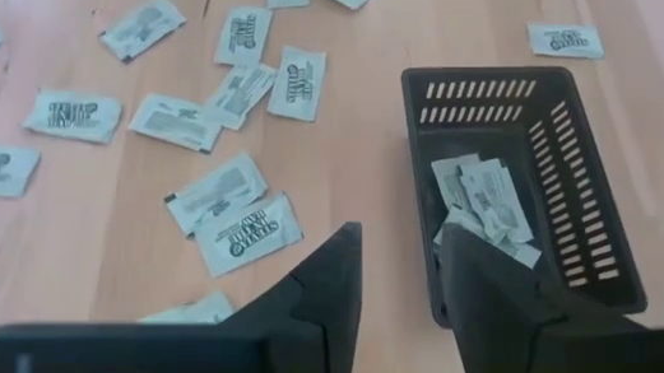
Q: distance camera pixel (483, 54)
I need it in mm.
A: Around 332 mm.
Q: Estimate depth: pixel (608, 271). I need it in mm.
A: Around 221 mm.
Q: camera to pixel (29, 203) distance pls
I need it in mm.
A: Around 279 mm.
